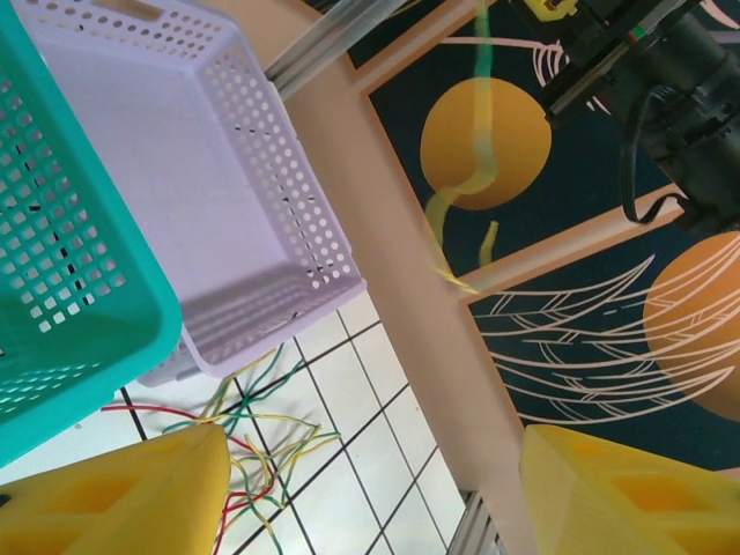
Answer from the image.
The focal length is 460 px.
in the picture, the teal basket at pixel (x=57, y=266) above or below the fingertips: Above.
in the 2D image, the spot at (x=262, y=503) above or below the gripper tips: Below.
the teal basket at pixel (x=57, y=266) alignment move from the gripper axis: 19.2 centimeters to the left; 4.3 centimeters down.
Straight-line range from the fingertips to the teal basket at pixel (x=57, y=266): 26.8 centimeters.
